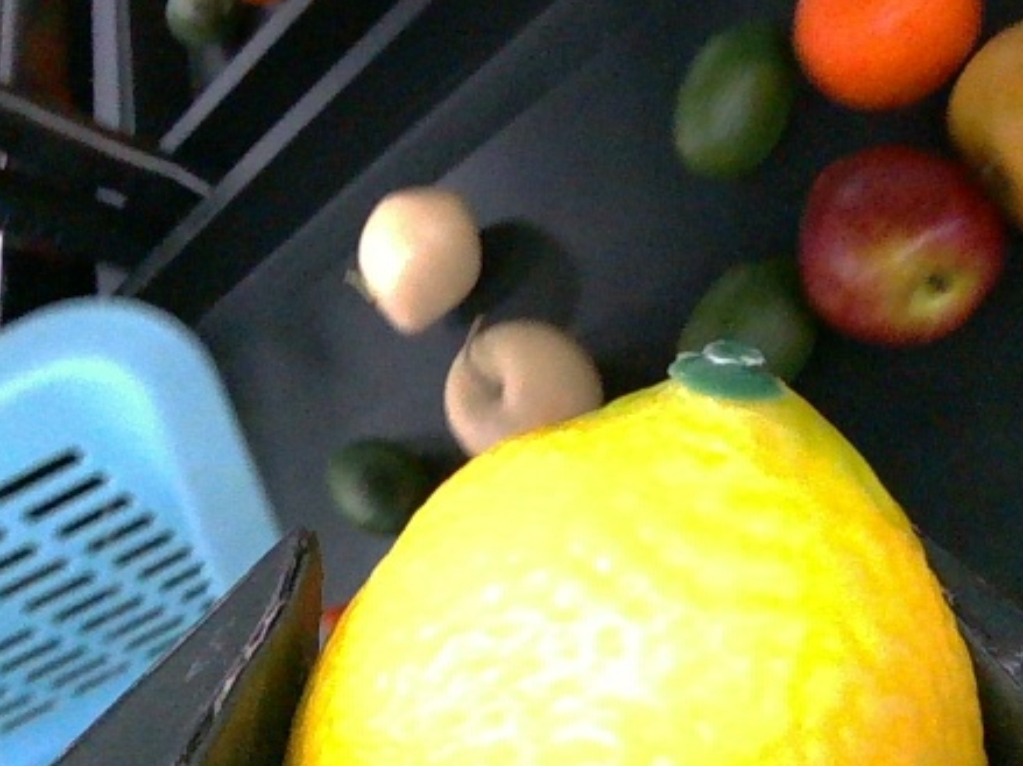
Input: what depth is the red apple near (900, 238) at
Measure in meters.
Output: Looks like 0.366 meters.
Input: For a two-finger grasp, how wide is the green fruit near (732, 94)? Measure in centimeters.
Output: Around 5.8 centimeters across.
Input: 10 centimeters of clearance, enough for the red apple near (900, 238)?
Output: Yes.
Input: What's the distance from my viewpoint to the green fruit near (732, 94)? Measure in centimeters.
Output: 45.6 centimeters from the camera.
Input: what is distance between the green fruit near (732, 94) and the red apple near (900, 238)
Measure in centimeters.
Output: About 13.1 centimeters.
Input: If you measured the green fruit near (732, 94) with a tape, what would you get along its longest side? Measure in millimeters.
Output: Maybe 83 millimeters.
